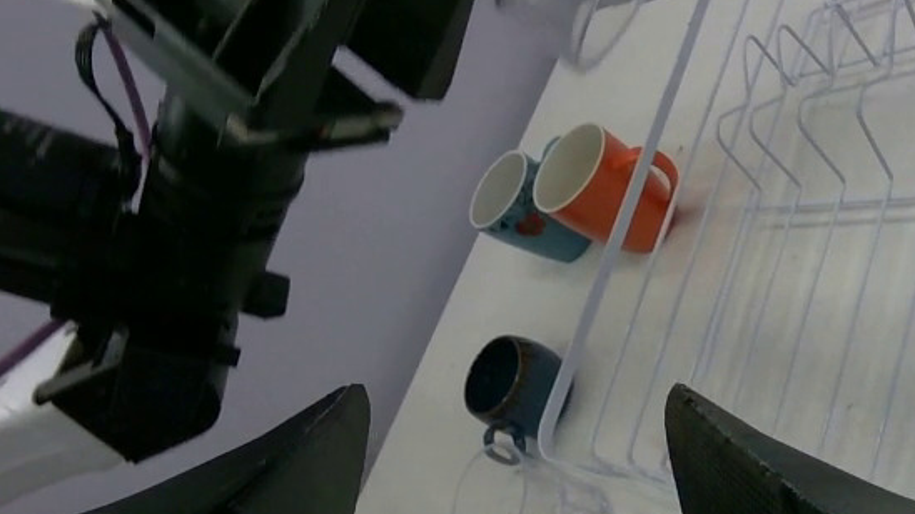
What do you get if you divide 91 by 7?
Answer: Dividing 91 by 7 gives 13.
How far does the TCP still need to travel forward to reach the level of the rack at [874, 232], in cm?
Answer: The along-axis distance from the fingertips to the rack at [874, 232] works out to 21.3 cm.
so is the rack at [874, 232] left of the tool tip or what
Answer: nope
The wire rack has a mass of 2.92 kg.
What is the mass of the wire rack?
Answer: 2.92 kg
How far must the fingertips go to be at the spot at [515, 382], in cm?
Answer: The straight-line distance between the gripper tips and the spot at [515, 382] is 38.6 cm.
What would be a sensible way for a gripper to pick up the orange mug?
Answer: Grip it gently by its handle or rim and lift it clear of the wire rack without knocking the mug beside it.
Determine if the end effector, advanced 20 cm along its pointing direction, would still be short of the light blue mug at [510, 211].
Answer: yep
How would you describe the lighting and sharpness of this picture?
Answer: The lighting is dim and the picture is somewhat soft, with the robot parts looking very dark.
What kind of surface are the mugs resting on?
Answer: A plain white tabletop
